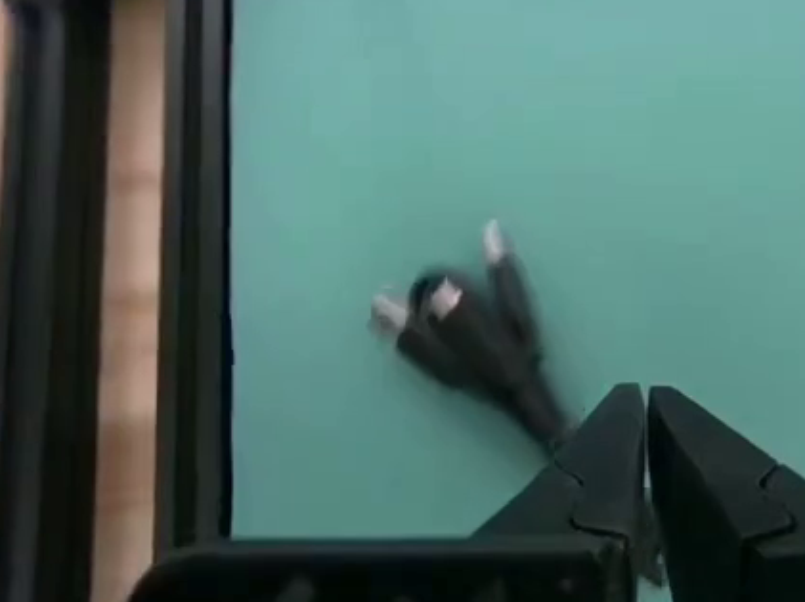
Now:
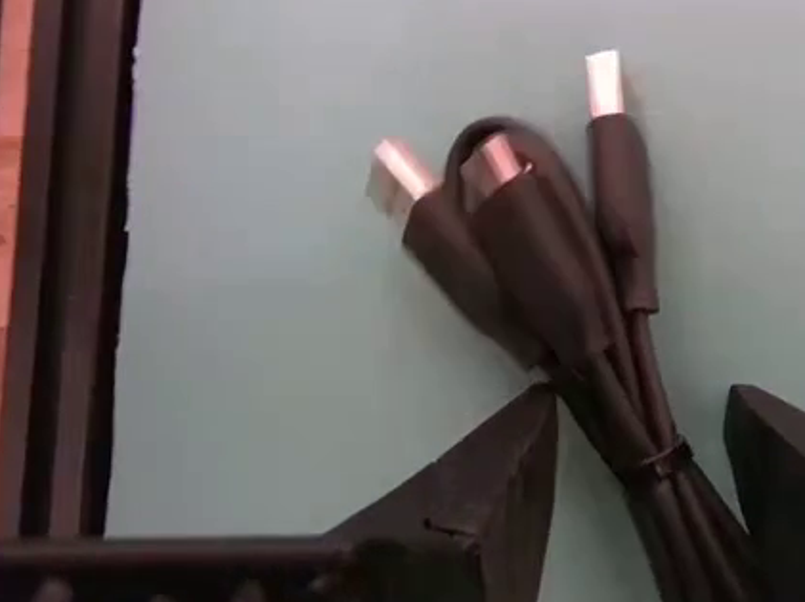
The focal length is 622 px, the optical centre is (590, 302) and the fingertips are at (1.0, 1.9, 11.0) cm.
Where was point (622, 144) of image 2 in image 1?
[509, 274]
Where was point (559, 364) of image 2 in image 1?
[498, 401]
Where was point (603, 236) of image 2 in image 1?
[506, 319]
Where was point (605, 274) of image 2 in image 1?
[511, 341]
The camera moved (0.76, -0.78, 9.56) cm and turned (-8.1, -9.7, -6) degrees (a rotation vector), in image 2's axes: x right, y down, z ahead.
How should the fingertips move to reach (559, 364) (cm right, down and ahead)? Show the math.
Match in image 1: (498, 401)
Lens distortion: small
Without the rotation = (498, 401) rotated by (8.1, 9.7, 6) degrees = (599, 307)
Shift in y = 307 - 364 = -57 px
Pixels from centre = 307 - 302 = 5 px
Depth = (focal length * move down - pixels from centre * move ahead) / shift = (622 * (-0.78) - 5 * 9.56) / (-57) = (-485.16 - 47.8) / (-57) = -532.96 / (-57) = 9.4 cm
Right of the camera = (x - centre x) * depth / focal length = (559 - 590) * 9.4 / 622 = -0.5 cm
Down from the camera = (y - centre y) * depth / focal length = (364 - 302) * 9.4 / 622 = 0.9 cm
From the fingertips = (right, down, depth) - fingertips = (-0.5, 0.9, 9.4) - (1.0, 1.9, 11.0) = (-1.5, -1.0, -1.6) cm
Between the fingers? maybe
